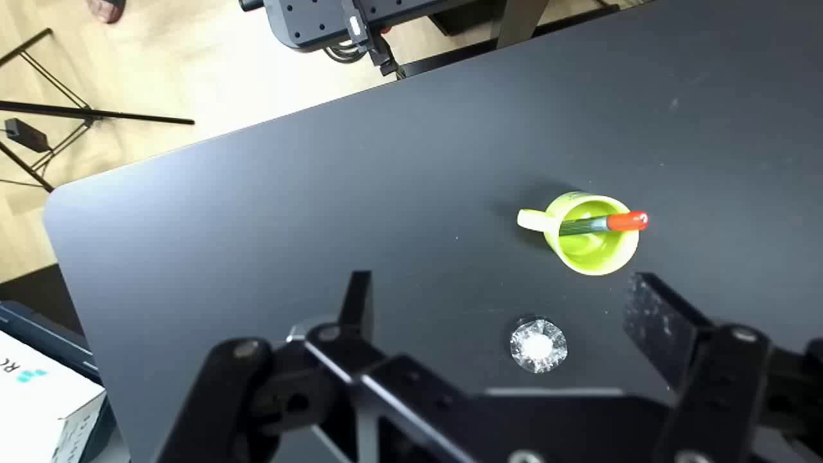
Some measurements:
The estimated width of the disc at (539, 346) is 2.9in.
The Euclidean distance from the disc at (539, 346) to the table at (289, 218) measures 14.7in.
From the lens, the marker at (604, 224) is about 20.1in away.
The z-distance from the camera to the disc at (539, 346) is 24.1in.
